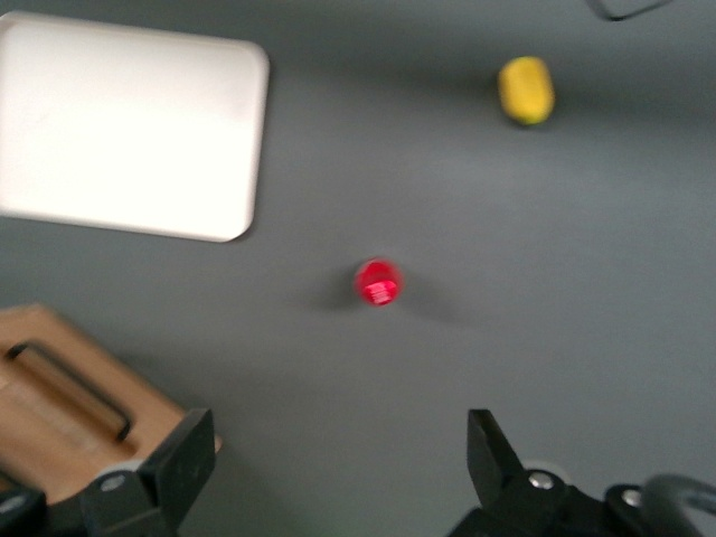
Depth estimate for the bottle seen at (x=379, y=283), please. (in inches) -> 21.1in
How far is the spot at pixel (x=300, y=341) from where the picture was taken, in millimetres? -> 629mm
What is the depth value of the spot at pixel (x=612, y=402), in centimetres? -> 63.0cm
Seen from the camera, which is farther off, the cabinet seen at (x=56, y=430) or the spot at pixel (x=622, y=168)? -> the spot at pixel (x=622, y=168)
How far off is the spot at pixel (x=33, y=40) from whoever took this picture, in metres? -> 0.593m
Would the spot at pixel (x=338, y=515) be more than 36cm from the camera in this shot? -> yes
